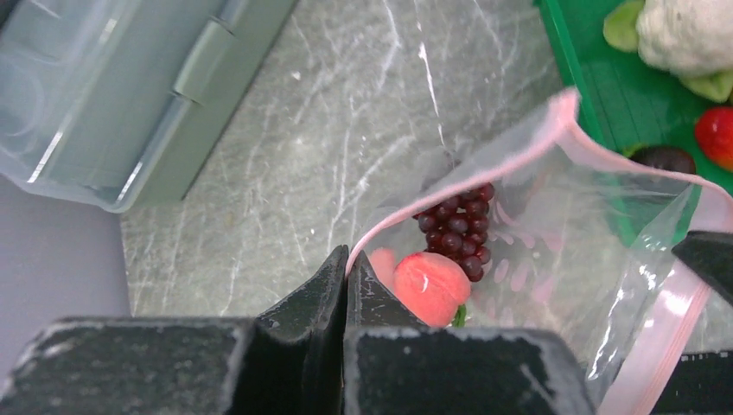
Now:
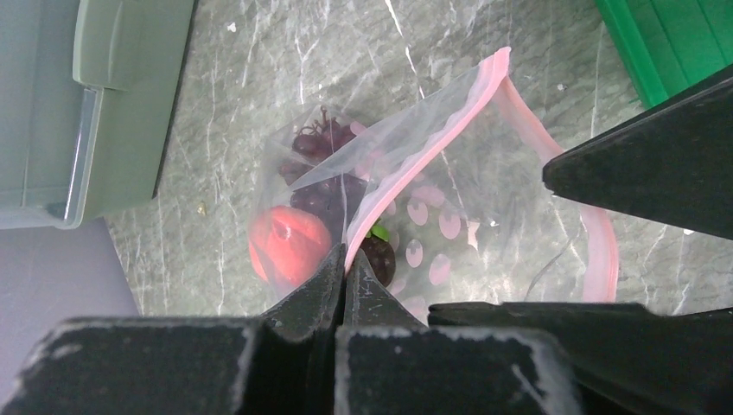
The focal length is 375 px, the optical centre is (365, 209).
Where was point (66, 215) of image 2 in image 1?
[119, 198]
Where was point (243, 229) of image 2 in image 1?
[265, 243]
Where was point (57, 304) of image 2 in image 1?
[59, 284]
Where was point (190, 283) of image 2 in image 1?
[197, 285]
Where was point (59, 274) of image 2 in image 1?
[67, 255]
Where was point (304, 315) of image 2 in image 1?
on the gripper
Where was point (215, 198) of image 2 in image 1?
[245, 211]
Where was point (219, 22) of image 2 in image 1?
[285, 69]
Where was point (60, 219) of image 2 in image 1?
[107, 201]
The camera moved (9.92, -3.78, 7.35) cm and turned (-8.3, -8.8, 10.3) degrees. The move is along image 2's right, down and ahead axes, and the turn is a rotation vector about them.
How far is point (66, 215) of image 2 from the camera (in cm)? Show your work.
In image 1: (119, 198)
Lens distortion: small
Without the rotation = (119, 198) rotated by (8.3, 8.8, -10.3) degrees = (190, 183)
Parallax in x = 190 - 66 = 124 px
Pixels from centre = 190 - 365 = -175 px
Depth = (focal length · move right - pixels from centre · move ahead) / parallax = (375 · 9.92 - (-175) · 7.35) / 124 = (3720 - (-1286.25)) / 124 = 5006.25 / 124 = 40.4 cm
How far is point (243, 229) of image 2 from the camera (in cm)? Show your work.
In image 1: (265, 243)
Lens distortion: small
Without the rotation = (265, 243) rotated by (8.3, 8.8, -10.3) degrees = (327, 200)
Parallax in x = 327 - 243 = 84 px
Pixels from centre = 327 - 365 = -38 px
Depth = (focal length · move right - pixels from centre · move ahead) / parallax = (375 · 9.92 - (-38) · 7.35) / 84 = (3720 - (-279.3)) / 84 = 3999.3 / 84 = 47.6 cm
